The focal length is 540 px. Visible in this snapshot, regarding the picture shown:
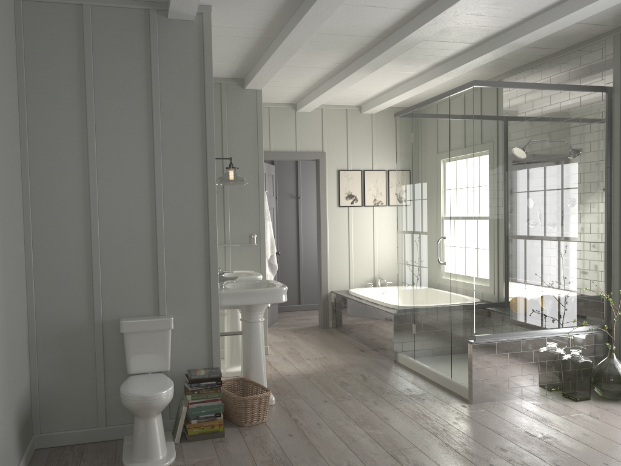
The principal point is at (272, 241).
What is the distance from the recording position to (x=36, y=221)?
10.8ft

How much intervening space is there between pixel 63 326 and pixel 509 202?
10.6 feet

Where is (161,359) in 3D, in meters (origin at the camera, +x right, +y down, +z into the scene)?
(-0.70, 0.75, 3.39)

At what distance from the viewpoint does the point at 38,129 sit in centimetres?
326

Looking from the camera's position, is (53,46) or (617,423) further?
(617,423)

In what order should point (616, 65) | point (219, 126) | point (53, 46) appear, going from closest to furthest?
point (53, 46)
point (616, 65)
point (219, 126)

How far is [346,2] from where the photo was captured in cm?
347

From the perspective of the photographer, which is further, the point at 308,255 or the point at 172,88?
the point at 308,255

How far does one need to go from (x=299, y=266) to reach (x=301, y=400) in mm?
3974

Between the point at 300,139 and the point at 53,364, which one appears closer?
the point at 53,364

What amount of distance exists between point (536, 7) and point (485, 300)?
2.06 metres

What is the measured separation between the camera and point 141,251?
3439 mm

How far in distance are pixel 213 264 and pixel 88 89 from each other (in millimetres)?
1342

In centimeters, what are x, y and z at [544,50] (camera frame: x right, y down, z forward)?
(234, -164, 460)

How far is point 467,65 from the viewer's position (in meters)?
4.65

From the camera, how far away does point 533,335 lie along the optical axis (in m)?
4.07

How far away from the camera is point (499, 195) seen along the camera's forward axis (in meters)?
3.97

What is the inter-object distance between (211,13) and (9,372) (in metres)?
2.55

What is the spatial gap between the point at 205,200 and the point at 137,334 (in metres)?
0.96

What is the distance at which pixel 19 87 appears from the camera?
322cm

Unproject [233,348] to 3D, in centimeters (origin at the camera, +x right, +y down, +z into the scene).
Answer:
(-36, 96, 479)

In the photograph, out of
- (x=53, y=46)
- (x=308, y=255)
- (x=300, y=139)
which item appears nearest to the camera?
(x=53, y=46)

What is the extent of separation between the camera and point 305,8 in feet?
11.1
